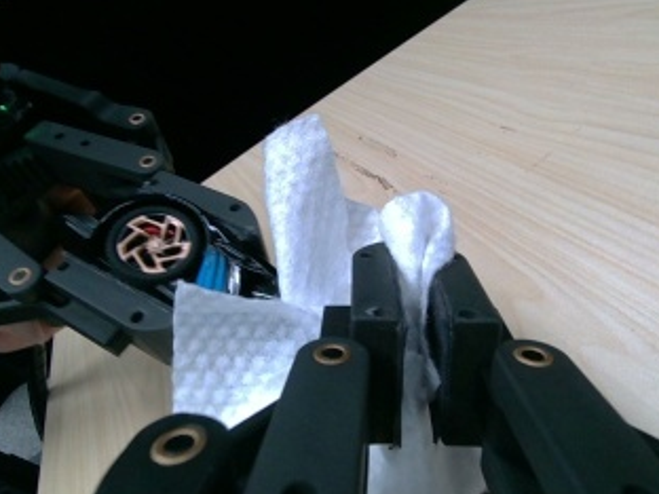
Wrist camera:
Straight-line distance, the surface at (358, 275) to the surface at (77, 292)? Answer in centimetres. 7.3
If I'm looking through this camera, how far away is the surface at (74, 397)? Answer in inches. 11.9
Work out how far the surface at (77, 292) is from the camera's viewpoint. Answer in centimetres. 11.6
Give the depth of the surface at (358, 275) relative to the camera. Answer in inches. 3.5
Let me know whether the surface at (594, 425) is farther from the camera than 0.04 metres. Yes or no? Yes.
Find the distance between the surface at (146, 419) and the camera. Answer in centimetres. 25.6
